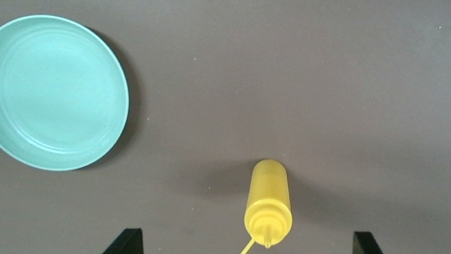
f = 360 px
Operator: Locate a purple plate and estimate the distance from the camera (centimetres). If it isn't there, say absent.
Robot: absent
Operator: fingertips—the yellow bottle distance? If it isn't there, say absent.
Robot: Something like 19.4 cm.
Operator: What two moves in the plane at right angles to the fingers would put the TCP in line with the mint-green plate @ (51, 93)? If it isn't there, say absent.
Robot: 28.2 cm left and 4.3 cm up to line up with the mint-green plate @ (51, 93).
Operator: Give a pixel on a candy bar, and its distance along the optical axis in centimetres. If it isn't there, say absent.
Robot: absent
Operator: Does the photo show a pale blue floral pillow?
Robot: no
